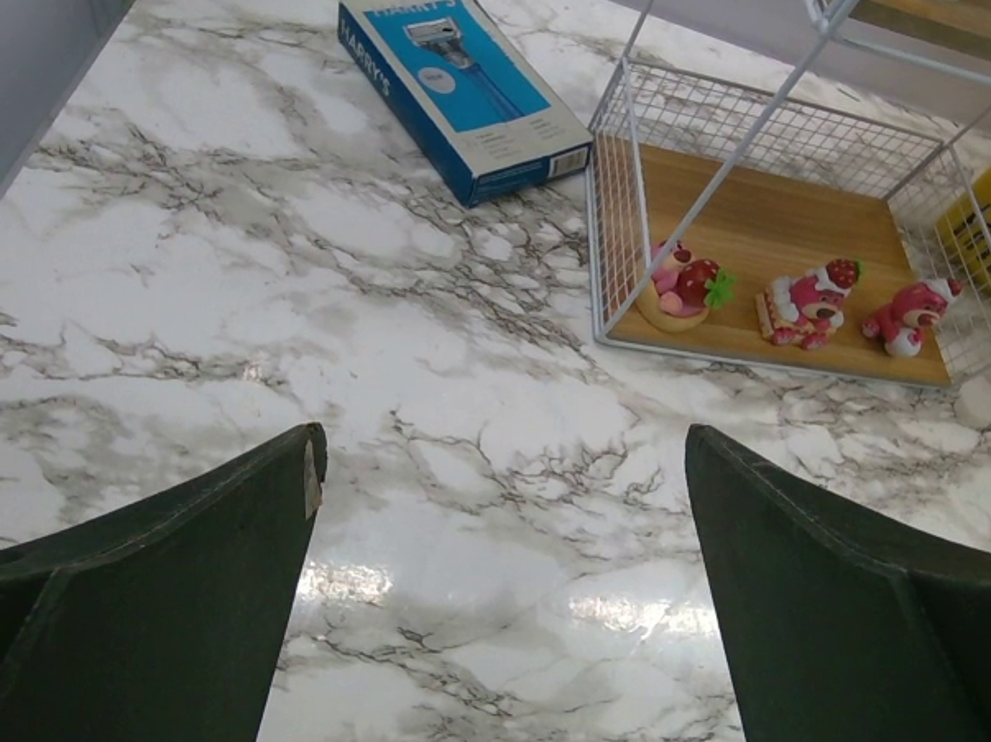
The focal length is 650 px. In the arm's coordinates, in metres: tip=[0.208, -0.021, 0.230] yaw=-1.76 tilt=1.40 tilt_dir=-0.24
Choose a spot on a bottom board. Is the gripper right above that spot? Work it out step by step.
Bottom board: pixel (768, 229)
Where the gripper would land: (400, 600)
Error right in the picture ≈ 0.268 m
Error up in the picture ≈ 0.299 m
Picture right, in the arm's axes = (cos(yaw), sin(yaw)) = (cos(-1.76), sin(-1.76)) = (-0.188, -0.982)
Picture up, in the arm's axes = (-sin(yaw), cos(yaw)) = (0.982, -0.188)
Move = error right × picture right + error up × picture up = 0.268 × (-0.188, -0.982) + 0.299 × (0.982, -0.188) = (0.243, -0.319) m
Goal = tip + move = (0.208, -0.021) + (0.243, -0.319) = (0.451, -0.340) m
Distance to move = √(0.243² + (-0.319)²) = 0.401 m
Lined up (within 0.02 m)? 0.401 ≥ 0.02, so no
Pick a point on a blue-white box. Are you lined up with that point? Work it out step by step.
Blue-white box: pixel (495, 130)
Where the gripper would land: (400, 600)
Error right in the picture ≈ 0.032 m
Error up in the picture ≈ 0.318 m
Picture right, in the arm's axes = (cos(yaw), sin(yaw)) = (cos(-1.76), sin(-1.76)) = (-0.188, -0.982)
Picture up, in the arm's axes = (-sin(yaw), cos(yaw)) = (0.982, -0.188)
Move = error right × picture right + error up × picture up = 0.032 × (-0.188, -0.982) + 0.318 × (0.982, -0.188) = (0.306, -0.091) m
Goal = tip + move = (0.208, -0.021) + (0.306, -0.091) = (0.514, -0.112) m
Distance to move = √(0.306² + (-0.091)²) = 0.319 m
Lined up (within 0.02 m)? 0.319 ≥ 0.02, so no
